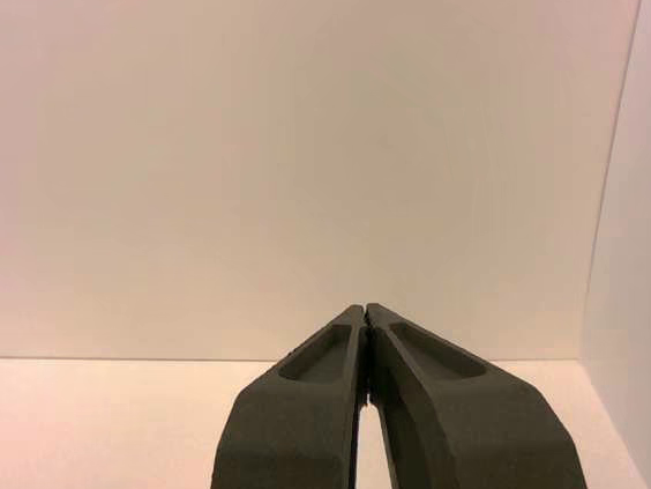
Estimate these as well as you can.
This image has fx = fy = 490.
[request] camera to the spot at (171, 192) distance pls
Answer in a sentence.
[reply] Looking through the camera, the spot at (171, 192) is about 598 millimeters away.
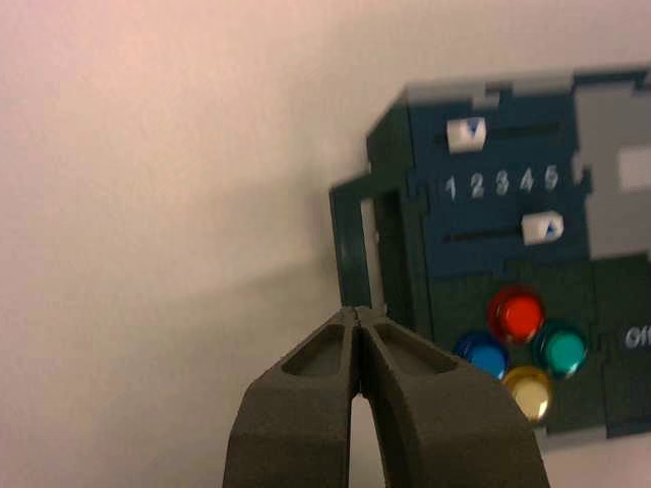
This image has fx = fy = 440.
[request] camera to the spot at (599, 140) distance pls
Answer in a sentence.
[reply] Looking through the camera, the spot at (599, 140) is about 253 millimeters away.
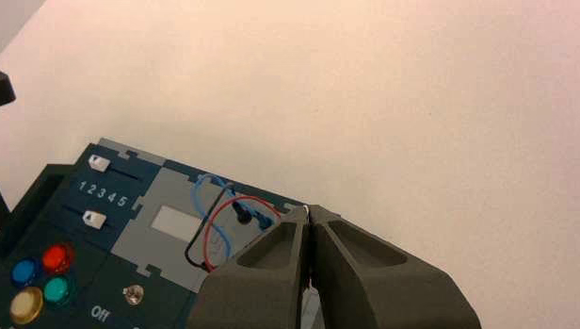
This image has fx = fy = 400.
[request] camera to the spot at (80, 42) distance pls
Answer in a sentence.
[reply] Looking through the camera, the spot at (80, 42) is about 706 millimeters away.
